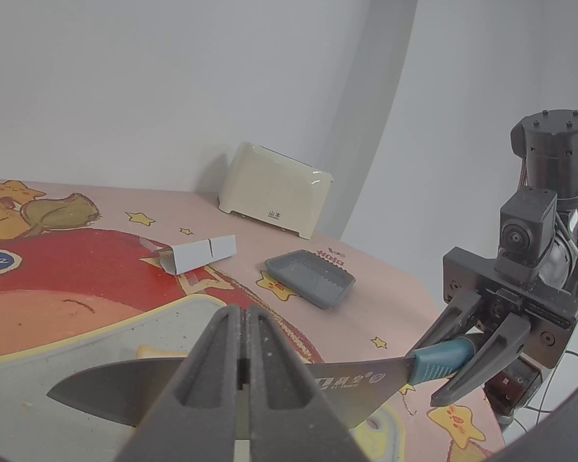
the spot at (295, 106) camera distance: 897 mm.
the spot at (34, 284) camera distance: 129 mm.
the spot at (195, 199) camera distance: 538 mm.
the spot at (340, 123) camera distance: 1445 mm.
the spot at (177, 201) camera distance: 468 mm.
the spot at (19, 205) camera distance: 184 mm.
